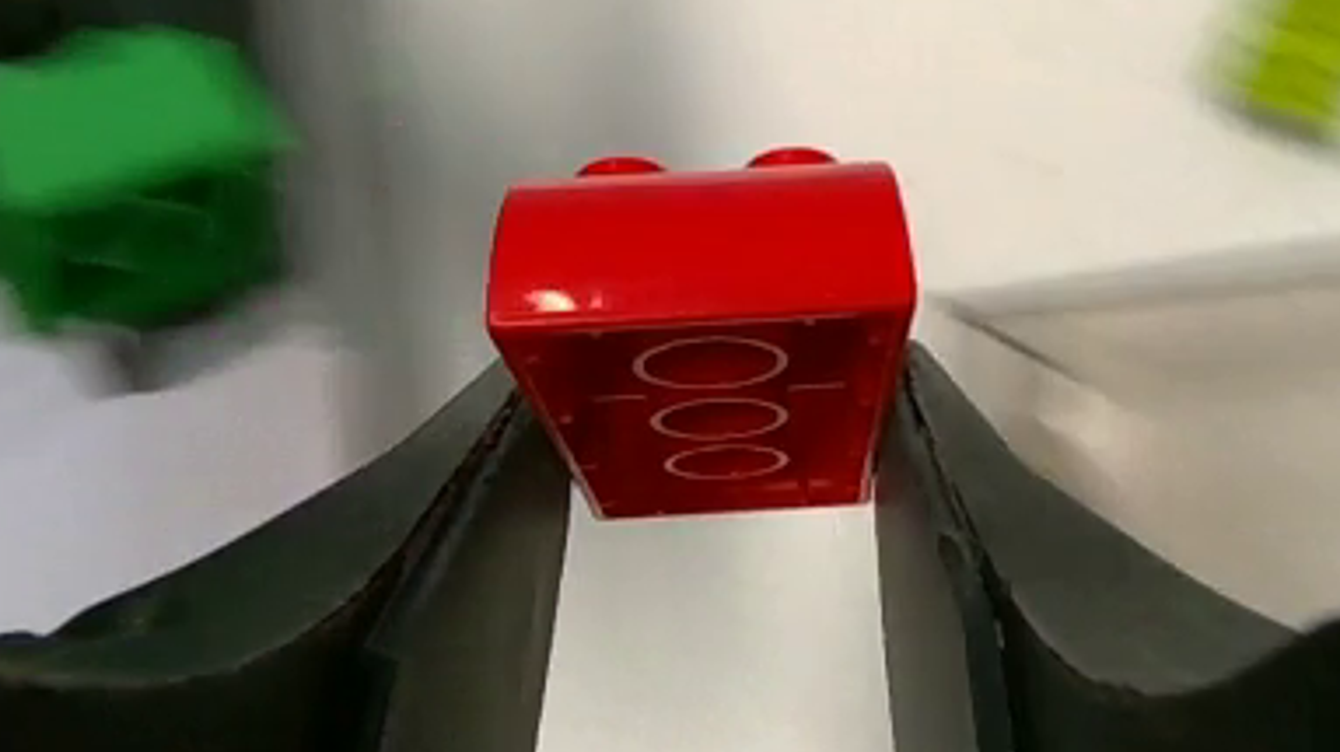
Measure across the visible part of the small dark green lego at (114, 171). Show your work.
Actual span ≈ 4.0 cm
Endpoints: (81, 36), (151, 324)
Apparent span = √((151 − 81)² + (324 − 36)²) = 296 px
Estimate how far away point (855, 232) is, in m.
0.105
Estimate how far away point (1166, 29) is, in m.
0.346
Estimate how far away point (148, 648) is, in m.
0.068
